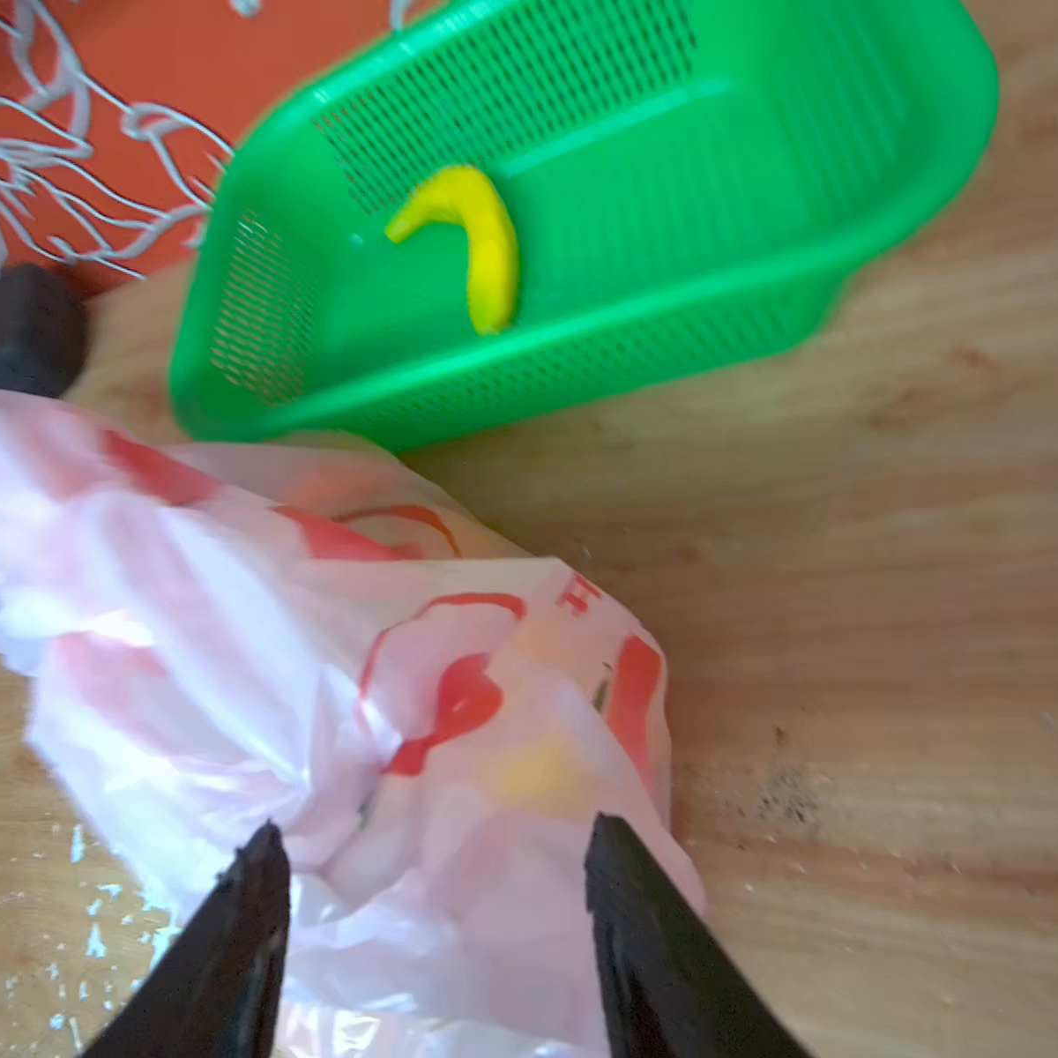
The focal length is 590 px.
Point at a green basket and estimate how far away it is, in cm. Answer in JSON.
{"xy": [717, 148], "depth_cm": 35.9}
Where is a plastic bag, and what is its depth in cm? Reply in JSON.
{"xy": [294, 651], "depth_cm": 13.7}
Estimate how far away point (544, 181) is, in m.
0.416
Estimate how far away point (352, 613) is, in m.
0.141
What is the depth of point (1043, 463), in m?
0.232
